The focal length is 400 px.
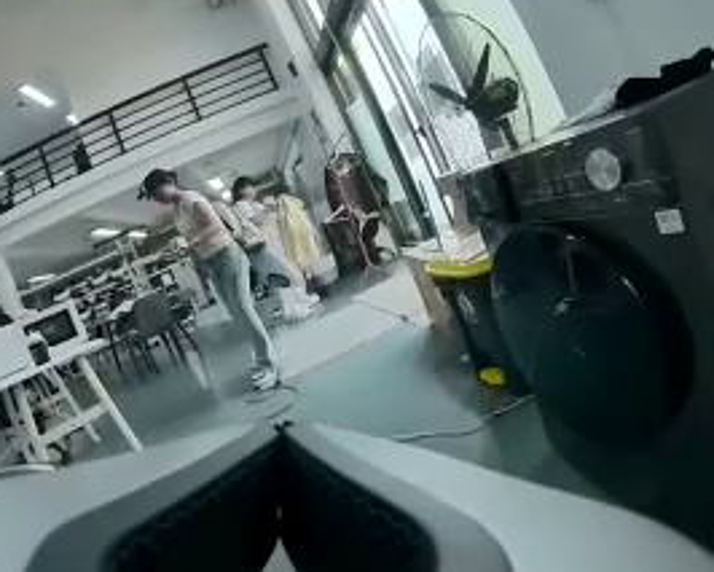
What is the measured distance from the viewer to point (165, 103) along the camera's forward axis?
17.112ft

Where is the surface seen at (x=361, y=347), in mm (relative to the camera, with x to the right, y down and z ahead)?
(30, 405, 2682)

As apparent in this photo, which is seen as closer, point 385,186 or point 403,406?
point 403,406

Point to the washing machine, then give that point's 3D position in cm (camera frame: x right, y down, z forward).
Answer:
(661, 283), at (47.8, 0.8, 58.1)

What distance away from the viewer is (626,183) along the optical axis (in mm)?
559

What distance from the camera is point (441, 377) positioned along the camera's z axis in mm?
1917

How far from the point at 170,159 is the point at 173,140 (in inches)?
11.11

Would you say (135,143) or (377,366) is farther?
(135,143)

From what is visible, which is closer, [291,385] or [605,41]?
[605,41]

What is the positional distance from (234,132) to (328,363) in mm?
4227

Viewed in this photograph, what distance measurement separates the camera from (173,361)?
14.089 ft

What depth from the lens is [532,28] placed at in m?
1.418

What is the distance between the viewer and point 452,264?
58.79 inches

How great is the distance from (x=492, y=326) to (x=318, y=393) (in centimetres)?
116.4

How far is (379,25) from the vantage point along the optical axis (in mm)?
3062

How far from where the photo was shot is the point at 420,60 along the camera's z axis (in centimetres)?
277.3

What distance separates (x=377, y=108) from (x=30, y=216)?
5.330 meters

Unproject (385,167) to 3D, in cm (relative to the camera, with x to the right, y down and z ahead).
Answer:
(35.1, -137.0, 462.3)
